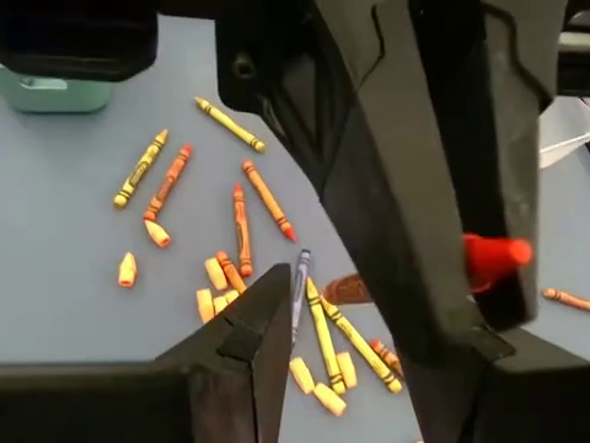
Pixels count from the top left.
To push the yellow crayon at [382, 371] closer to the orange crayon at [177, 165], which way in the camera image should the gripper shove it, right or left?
left
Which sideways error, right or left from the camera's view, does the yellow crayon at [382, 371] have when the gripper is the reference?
right
